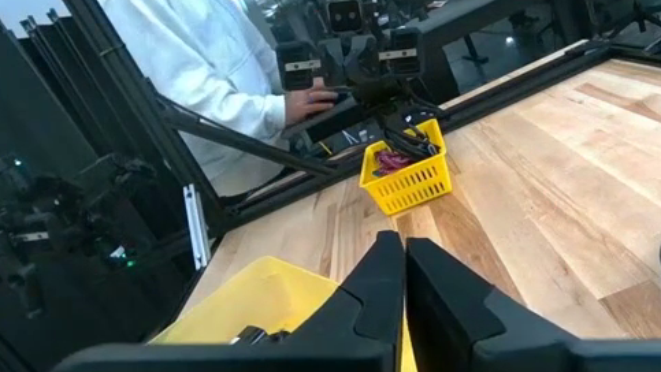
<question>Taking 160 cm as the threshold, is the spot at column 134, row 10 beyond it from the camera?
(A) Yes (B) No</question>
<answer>(B) No</answer>
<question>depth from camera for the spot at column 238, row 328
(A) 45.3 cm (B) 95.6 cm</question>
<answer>(A) 45.3 cm</answer>
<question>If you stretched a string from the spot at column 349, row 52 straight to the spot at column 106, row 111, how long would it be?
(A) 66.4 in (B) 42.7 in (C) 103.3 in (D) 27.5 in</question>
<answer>(C) 103.3 in</answer>
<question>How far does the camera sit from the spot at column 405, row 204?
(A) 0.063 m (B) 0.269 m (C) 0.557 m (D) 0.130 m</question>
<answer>(C) 0.557 m</answer>
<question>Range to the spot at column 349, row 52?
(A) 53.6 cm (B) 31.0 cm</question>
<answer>(A) 53.6 cm</answer>
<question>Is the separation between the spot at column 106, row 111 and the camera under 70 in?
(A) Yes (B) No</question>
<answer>(B) No</answer>
